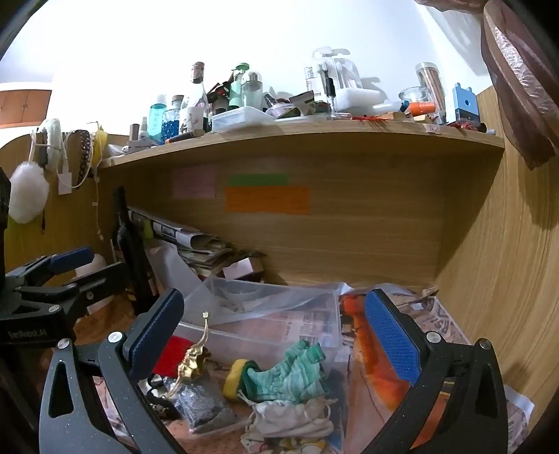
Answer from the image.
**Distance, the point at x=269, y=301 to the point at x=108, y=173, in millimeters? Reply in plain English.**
~447 mm

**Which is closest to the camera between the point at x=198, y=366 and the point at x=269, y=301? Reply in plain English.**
The point at x=198, y=366 is the nearer one.

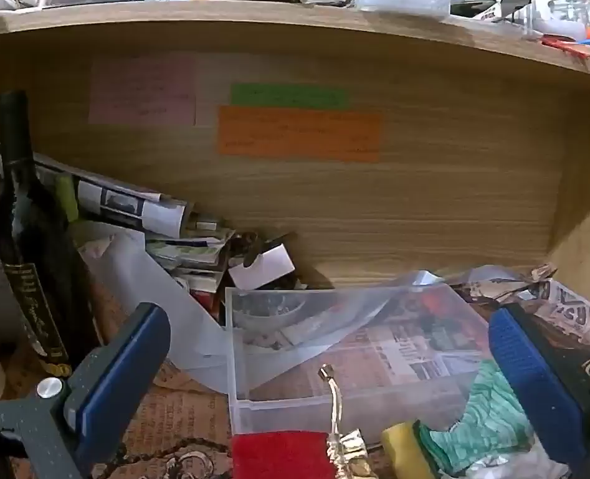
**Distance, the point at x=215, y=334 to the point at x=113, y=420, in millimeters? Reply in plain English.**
~348 mm

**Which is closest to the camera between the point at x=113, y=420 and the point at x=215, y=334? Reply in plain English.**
The point at x=113, y=420 is the nearer one.

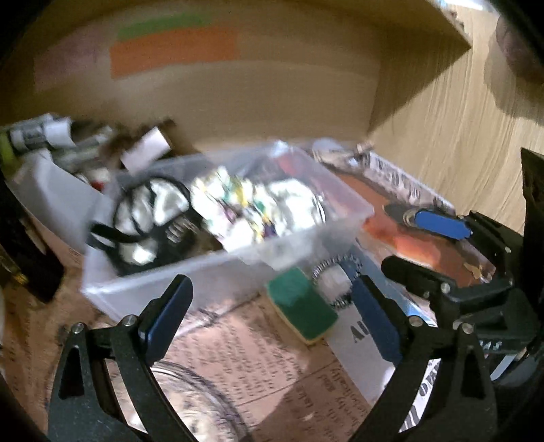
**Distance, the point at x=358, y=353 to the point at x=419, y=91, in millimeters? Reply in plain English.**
~432 mm

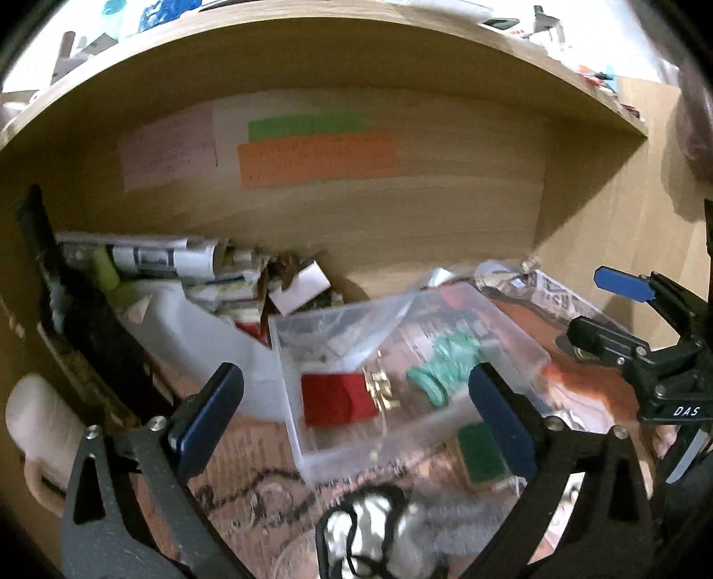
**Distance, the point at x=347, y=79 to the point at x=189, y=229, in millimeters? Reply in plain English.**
~282 mm

